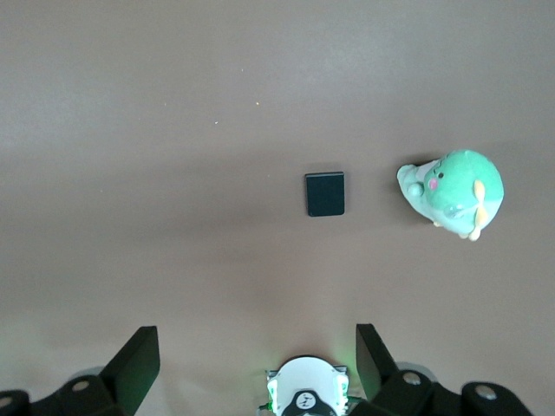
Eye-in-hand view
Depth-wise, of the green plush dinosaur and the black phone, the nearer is the green plush dinosaur.
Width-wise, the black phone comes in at 74 mm.
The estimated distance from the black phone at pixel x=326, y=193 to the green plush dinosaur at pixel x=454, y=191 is 232 mm.
